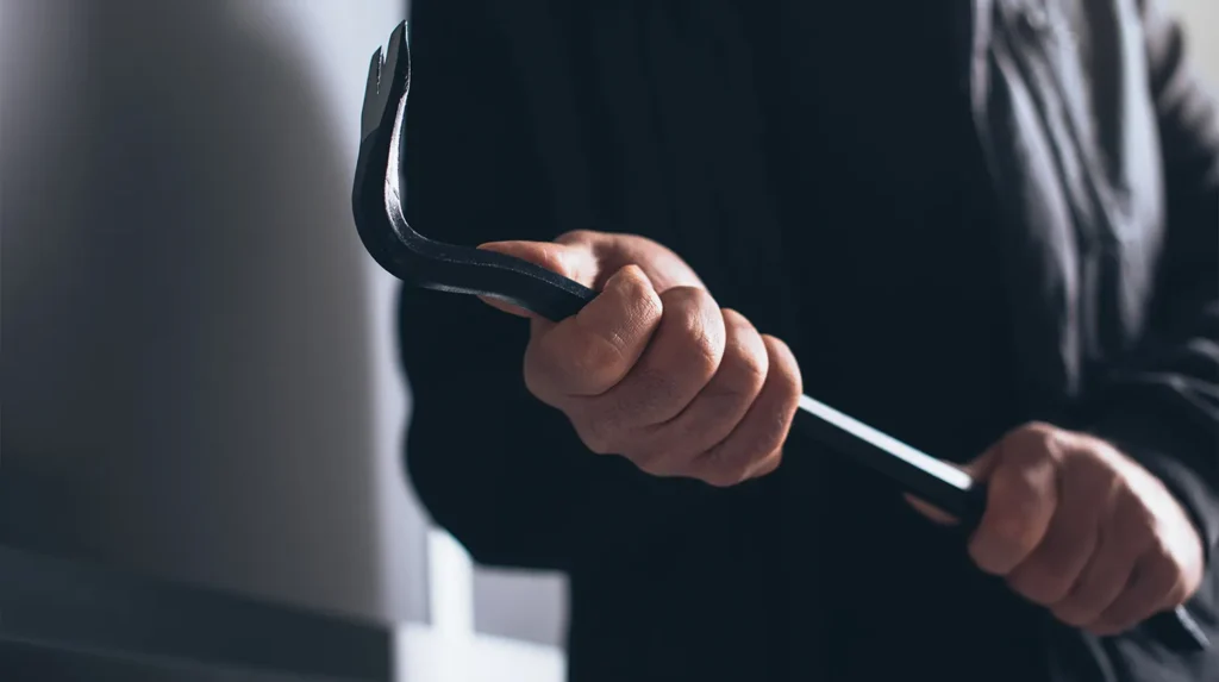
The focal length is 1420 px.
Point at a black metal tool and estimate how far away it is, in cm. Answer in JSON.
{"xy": [572, 296], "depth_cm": 53.4}
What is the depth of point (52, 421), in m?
0.633
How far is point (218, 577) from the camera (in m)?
0.735
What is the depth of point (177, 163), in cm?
72.5
